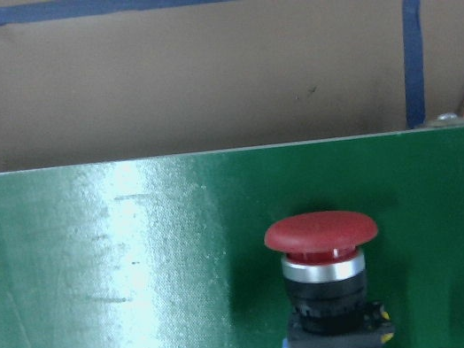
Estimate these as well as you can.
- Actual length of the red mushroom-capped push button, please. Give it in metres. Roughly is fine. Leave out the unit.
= 0.04
